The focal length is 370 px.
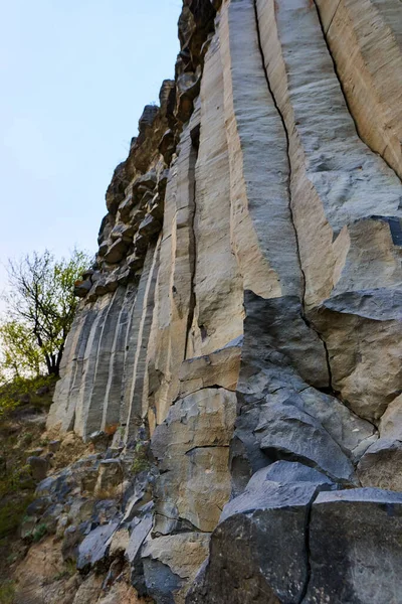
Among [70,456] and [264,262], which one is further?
[70,456]

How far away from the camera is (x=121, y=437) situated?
9.91m

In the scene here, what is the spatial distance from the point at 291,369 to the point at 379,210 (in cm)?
186

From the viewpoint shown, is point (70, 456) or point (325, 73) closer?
point (325, 73)

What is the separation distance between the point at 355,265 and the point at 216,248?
2.67m

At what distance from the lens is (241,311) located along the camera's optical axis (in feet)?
15.1

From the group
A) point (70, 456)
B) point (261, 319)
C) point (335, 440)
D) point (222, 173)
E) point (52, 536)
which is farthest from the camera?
point (70, 456)

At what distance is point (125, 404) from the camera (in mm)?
10844

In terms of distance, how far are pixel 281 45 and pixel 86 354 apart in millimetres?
11379

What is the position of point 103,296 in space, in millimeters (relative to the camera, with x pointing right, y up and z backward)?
(-4181, 236, -15914)

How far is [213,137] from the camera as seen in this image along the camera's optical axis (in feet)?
23.4

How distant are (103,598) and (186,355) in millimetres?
3348

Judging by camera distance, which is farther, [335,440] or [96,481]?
[96,481]

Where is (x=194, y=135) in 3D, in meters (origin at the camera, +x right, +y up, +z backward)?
(-0.15, 3.89, -8.72)

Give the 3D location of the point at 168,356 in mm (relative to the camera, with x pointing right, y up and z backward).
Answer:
(-588, -986, -6711)

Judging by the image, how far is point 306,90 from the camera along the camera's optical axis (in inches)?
220

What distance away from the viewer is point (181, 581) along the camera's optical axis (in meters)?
3.30

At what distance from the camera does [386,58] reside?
4.62m

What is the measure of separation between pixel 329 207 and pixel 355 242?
70cm

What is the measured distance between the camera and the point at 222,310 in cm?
496

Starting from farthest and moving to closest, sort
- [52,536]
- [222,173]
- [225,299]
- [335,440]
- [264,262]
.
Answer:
[52,536] > [222,173] > [225,299] > [264,262] > [335,440]

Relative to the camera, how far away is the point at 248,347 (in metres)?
3.29

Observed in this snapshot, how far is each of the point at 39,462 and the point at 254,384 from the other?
1023 cm
